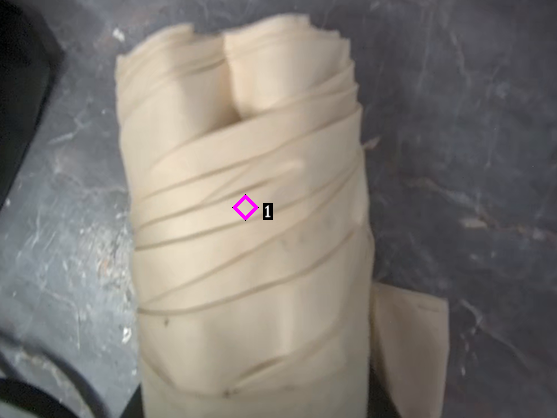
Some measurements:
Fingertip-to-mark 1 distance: 0.057 m.
